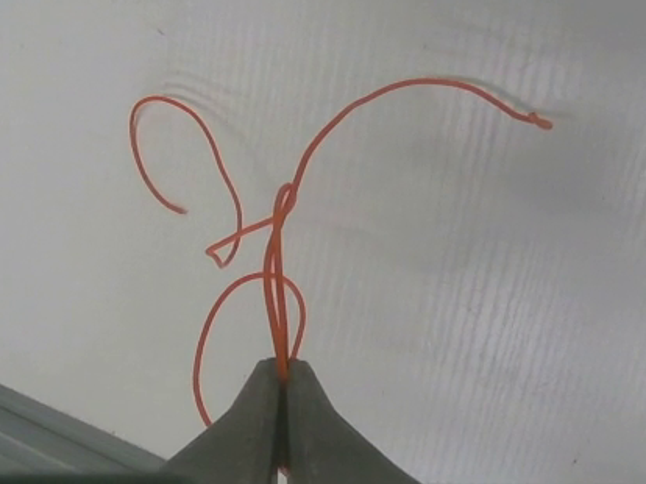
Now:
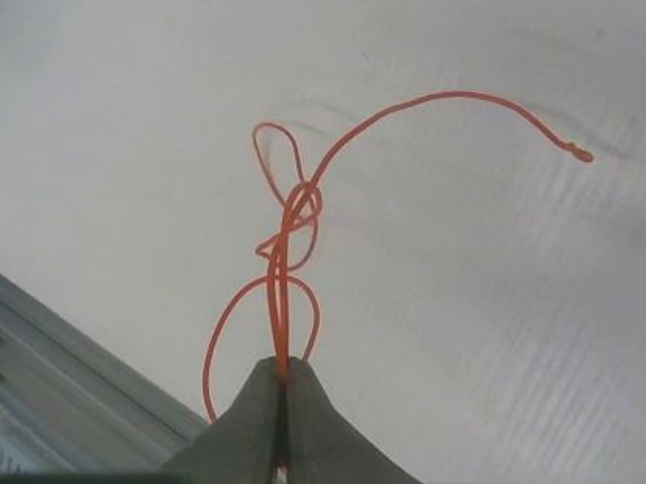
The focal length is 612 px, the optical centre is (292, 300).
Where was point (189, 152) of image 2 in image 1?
[30, 169]
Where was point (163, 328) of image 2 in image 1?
[53, 354]
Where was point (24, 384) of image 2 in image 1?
out of view
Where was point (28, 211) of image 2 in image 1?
out of view
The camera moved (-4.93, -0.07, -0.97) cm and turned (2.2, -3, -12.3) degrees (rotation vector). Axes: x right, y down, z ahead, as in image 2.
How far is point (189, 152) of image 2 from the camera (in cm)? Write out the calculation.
In image 1: (30, 169)
Lens distortion: small
Corrected for the turn = (30, 169) rotated by (-2.2, 3, 12.3) degrees = (99, 148)
Shift in x = 99 - 189 = -90 px
Pixels from centre = 99 - 292 = -193 px
Depth = (focal length * move right - pixels from centre * move ahead) / shift = (612 * (-4.93) - (-193) * (-0.97)) / (-90) = (-3017.16 - 187.21) / (-90) = -3204.37 / (-90) = 35.6 cm
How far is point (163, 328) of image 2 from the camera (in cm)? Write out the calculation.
In image 1: (53, 354)
Lens distortion: small
Corrected for the turn = (53, 354) rotated by (-2.2, 3, 12.3) degrees = (80, 328)
Shift in x = 80 - 163 = -83 px
Pixels from centre = 80 - 292 = -212 px
Depth = (focal length * move right - pixels from centre * move ahead) / shift = (612 * (-4.93) - (-212) * (-0.97)) / (-83) = (-3017.16 - 205.64) / (-83) = -3222.8 / (-83) = 38.8 cm
